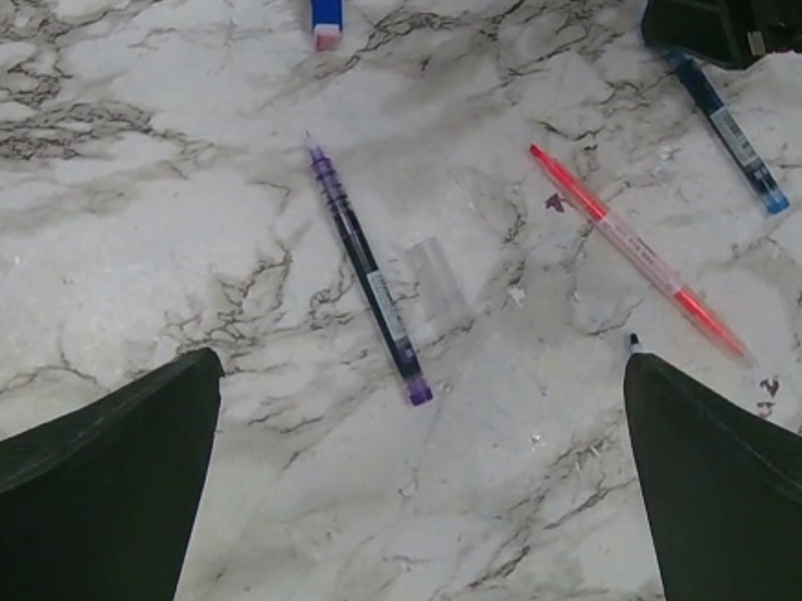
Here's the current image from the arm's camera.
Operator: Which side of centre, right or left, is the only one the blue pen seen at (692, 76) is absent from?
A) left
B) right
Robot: A
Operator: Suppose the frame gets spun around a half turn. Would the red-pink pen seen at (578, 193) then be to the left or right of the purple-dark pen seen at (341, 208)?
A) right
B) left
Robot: B
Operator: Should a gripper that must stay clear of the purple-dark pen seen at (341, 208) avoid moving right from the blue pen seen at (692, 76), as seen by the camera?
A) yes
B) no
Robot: B
